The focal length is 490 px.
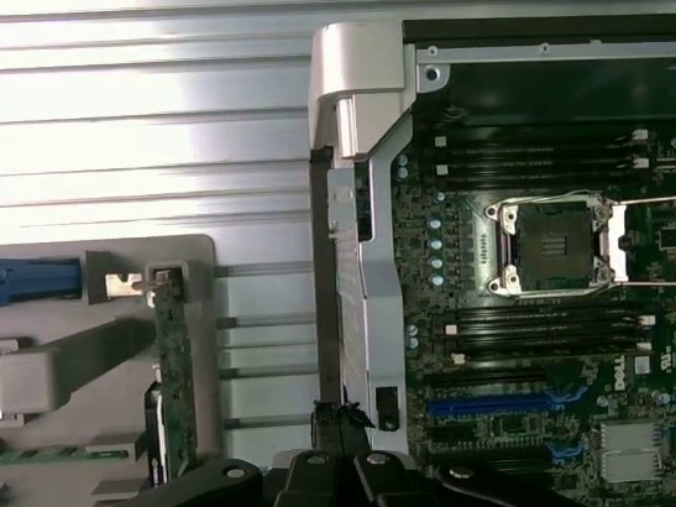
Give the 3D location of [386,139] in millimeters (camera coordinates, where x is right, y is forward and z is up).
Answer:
(22, 228, 52)

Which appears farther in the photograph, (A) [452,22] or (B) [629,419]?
(B) [629,419]

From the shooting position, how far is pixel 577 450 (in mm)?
361

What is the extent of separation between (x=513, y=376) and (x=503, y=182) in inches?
5.73

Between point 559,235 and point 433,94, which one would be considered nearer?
point 433,94

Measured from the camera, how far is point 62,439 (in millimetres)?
355

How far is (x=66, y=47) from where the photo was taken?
367 mm

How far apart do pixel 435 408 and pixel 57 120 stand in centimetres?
36.2

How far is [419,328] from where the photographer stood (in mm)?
364

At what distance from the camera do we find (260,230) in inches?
14.79

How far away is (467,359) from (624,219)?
0.155 meters

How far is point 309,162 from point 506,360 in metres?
0.211

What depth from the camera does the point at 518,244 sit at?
1.209 feet

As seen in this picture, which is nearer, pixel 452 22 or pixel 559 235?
pixel 452 22

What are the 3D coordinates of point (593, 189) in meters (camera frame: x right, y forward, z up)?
(0.191, 0.373, 0.047)

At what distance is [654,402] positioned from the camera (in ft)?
1.239

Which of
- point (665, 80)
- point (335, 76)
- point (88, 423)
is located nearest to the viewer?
point (335, 76)

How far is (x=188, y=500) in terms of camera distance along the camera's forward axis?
0.086 meters

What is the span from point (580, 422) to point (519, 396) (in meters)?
0.054

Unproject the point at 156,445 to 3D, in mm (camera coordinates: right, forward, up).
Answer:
(-112, 289, -118)

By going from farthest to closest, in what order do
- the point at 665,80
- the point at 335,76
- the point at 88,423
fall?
the point at 88,423 > the point at 665,80 > the point at 335,76

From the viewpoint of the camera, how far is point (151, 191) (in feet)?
1.214

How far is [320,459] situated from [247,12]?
1.179 feet
